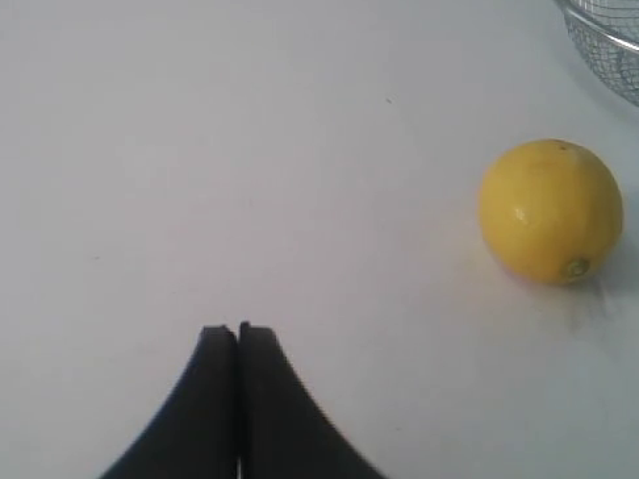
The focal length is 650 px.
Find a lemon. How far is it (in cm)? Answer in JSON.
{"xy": [550, 198], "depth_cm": 25.3}
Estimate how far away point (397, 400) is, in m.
0.25
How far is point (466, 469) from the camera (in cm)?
22.4
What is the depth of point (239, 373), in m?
0.10
